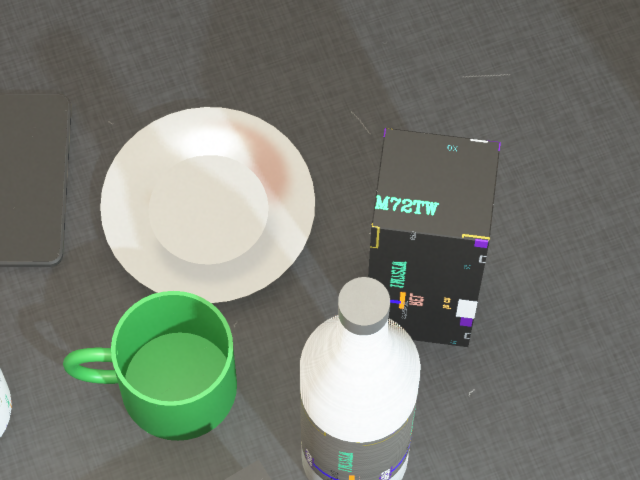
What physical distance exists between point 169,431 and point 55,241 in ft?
0.576

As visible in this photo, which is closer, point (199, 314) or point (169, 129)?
point (199, 314)

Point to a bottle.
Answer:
[358,390]

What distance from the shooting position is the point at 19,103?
156.8cm

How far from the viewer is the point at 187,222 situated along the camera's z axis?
1534 mm

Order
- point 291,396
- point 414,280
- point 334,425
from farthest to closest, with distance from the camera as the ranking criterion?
point 291,396
point 414,280
point 334,425

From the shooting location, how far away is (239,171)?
1.551 meters

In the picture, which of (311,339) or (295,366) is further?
(295,366)

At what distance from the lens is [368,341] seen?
3.978 feet

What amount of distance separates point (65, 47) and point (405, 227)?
15.67 inches

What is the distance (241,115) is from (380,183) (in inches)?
9.87

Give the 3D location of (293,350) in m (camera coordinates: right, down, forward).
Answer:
(-0.019, 0.080, 1.499)

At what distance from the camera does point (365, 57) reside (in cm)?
159.3

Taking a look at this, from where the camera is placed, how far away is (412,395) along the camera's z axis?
129.0 centimetres

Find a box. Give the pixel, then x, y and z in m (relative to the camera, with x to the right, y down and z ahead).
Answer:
[433, 230], at (0.073, -0.006, 1.321)

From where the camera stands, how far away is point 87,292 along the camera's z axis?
1.517m

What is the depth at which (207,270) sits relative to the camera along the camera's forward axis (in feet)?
4.973

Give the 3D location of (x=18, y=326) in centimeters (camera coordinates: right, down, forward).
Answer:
(-22.0, 6.3, 150.6)

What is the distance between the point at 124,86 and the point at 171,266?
0.159 m
